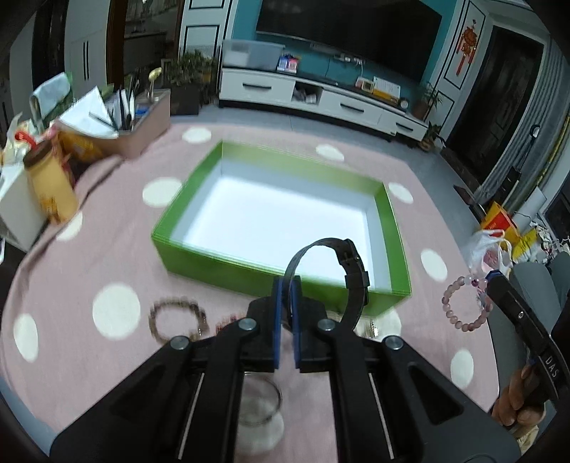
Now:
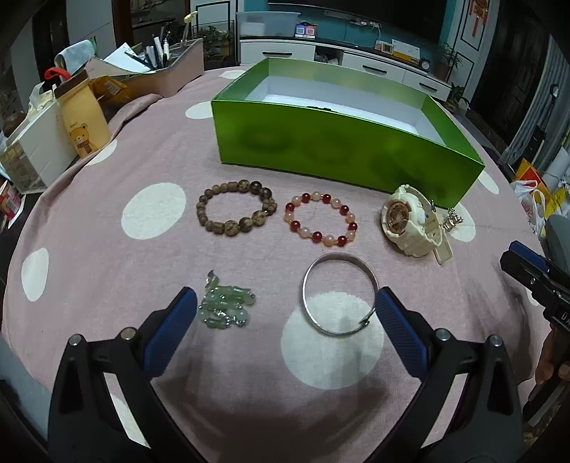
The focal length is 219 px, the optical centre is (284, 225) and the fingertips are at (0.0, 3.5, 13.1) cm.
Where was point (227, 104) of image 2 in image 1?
[162, 241]
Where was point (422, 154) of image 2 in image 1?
[342, 294]
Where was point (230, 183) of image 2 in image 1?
[173, 297]
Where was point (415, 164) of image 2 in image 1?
[337, 299]
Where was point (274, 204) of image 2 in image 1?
[206, 326]
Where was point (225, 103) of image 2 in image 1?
[161, 240]
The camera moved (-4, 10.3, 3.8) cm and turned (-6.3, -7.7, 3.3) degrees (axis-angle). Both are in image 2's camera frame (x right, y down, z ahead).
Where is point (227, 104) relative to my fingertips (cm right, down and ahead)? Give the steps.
In image 1: (162, 241)
Lens distortion: too large to triangulate
Estimated depth ≈ 16.2 cm
Right of the camera ≈ -4.9 cm
Down from the camera ≈ -10.4 cm
Offset = (right, down, depth) - fingertips = (-4.9, -10.4, 16.2) - (0.0, 3.5, 13.1) = (-4.9, -13.9, 3.1) cm
Between the fingers? no
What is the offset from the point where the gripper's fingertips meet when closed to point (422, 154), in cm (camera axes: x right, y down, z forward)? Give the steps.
In image 1: (342, 294)
Lens distortion: too large to triangulate
Estimated depth ≈ 16.2 cm
Right of the camera ≈ 12.5 cm
Down from the camera ≈ -6.5 cm
Offset = (right, down, depth) - fingertips = (12.5, -6.5, 16.2) - (0.0, 3.5, 13.1) = (12.5, -10.0, 3.1) cm
Between the fingers? no
